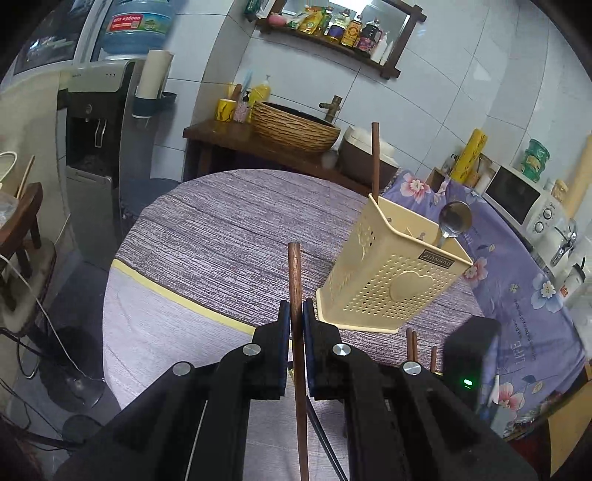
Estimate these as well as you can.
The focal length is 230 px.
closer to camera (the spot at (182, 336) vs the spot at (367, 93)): the spot at (182, 336)
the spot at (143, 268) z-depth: 0.229 m
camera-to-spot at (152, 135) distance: 0.709 m
